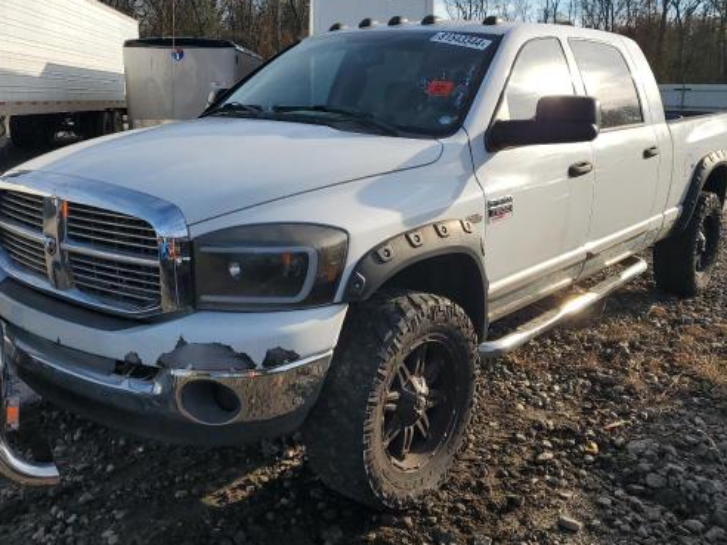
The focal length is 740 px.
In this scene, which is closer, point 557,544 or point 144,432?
point 144,432

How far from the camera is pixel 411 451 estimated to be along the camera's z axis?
3106 mm

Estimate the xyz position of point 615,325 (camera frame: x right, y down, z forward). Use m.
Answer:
(1.82, 0.38, 5.38)

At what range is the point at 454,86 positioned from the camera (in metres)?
3.52

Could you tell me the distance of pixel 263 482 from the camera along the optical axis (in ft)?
10.5

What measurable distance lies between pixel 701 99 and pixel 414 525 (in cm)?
3753

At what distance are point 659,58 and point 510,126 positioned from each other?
165ft

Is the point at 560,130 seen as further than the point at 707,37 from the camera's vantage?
No

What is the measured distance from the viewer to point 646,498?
3191 mm

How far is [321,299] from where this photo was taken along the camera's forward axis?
2499 mm

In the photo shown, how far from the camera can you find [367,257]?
2.61 metres

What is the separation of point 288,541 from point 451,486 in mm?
799

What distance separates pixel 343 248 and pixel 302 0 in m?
42.3

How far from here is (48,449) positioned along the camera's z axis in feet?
8.60

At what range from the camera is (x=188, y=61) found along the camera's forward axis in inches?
562

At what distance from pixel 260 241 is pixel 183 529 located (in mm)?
1236

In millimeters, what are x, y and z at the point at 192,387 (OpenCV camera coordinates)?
(-543, 366, 2352)

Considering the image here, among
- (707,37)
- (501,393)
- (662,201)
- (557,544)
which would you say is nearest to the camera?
(557,544)

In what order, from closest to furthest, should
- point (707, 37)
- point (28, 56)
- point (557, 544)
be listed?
point (557, 544) → point (28, 56) → point (707, 37)

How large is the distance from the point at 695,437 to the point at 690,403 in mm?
464

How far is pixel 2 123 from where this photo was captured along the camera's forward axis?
12165mm

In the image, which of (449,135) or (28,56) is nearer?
(449,135)

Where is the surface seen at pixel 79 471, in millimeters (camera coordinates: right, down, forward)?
(-1256, 881, 3264)
